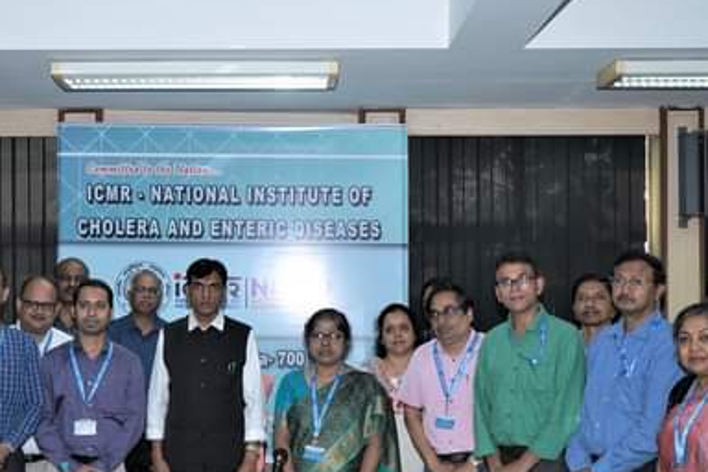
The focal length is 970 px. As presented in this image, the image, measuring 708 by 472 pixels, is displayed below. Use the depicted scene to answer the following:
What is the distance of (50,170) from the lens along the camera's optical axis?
6252 mm

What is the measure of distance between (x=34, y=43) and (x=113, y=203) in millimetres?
1205

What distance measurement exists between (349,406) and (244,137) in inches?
89.0

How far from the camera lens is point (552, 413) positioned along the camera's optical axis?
13.4ft

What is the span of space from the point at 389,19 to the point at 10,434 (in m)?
2.64

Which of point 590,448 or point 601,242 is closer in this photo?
point 590,448

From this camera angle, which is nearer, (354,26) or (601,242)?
(354,26)

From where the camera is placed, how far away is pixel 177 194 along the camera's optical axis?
5.79 metres

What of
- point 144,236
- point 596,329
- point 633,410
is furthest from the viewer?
point 144,236

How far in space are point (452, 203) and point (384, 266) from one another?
2.47 ft

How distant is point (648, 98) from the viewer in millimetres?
6170

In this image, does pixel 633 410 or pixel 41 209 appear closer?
pixel 633 410

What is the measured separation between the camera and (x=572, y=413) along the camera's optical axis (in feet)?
13.3

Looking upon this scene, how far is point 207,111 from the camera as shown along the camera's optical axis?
621 cm

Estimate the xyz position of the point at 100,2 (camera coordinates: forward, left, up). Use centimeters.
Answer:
(484, 125, 114)

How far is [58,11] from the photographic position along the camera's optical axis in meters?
4.83

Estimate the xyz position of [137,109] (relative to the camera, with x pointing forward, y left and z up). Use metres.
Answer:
(6.18, 1.37, 0.80)

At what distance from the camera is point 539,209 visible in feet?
20.8

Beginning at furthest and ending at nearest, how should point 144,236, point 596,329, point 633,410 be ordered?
point 144,236, point 596,329, point 633,410

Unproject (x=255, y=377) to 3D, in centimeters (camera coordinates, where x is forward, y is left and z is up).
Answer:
(447, 46, -66)

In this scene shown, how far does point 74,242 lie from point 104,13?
4.86 ft

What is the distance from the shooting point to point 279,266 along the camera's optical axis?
5.89m

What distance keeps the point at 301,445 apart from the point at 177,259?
1958mm
